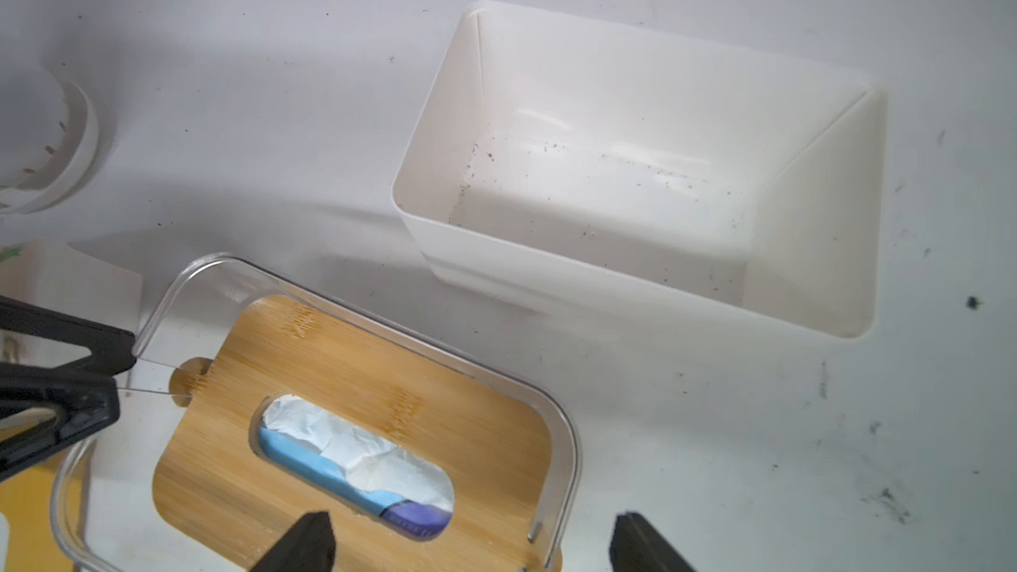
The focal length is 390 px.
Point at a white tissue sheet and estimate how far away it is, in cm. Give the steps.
Position in the image: (379, 466)
Opposite edges: (265, 412), (453, 504)
Apparent size = √((453 - 265)² + (504 - 412)²) = 209 px
True size ≈ 10.1 cm
Distance = focal length · true size / apparent size = 390 · 10.1 / 209 = 18.8 cm
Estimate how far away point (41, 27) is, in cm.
37.5
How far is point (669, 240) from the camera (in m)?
0.271
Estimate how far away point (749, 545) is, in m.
0.219
